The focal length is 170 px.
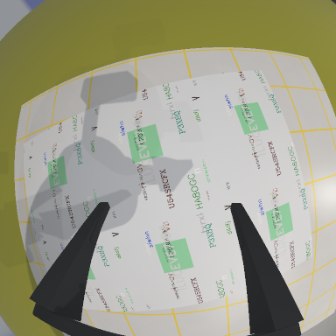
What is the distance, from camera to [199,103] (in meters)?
0.138

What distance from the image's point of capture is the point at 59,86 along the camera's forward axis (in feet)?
0.523

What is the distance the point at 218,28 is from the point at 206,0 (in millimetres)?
90

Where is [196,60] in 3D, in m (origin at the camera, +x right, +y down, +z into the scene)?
(0.027, -0.112, 0.144)

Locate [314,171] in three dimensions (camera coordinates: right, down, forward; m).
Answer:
(0.146, 0.003, 0.119)

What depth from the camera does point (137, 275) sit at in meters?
0.126

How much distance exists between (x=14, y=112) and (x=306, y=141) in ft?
1.272

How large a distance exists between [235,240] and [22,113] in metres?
0.304

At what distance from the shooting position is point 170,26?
0.512 feet

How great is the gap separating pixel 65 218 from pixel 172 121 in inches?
5.45

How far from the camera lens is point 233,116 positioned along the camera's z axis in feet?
0.438

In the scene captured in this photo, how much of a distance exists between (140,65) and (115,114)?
6.0 centimetres

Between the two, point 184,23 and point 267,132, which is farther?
point 184,23

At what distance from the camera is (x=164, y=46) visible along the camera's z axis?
0.152 m

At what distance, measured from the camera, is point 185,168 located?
13.3cm

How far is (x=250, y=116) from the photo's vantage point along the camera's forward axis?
132 millimetres

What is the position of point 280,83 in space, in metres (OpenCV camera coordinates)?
(0.119, -0.093, 0.133)

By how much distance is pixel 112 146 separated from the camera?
14.1cm

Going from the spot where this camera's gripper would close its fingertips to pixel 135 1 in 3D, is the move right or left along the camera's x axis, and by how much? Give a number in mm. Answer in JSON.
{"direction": "left", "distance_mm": 64}

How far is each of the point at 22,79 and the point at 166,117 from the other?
279 mm

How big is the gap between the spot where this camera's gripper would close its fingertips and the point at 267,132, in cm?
11.3

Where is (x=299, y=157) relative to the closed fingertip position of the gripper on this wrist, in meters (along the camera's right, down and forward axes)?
(0.126, -0.031, 0.038)

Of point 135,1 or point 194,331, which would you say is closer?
point 194,331

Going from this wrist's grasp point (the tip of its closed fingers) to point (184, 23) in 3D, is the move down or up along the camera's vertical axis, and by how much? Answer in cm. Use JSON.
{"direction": "up", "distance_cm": 20.7}

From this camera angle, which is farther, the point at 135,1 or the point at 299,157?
the point at 135,1
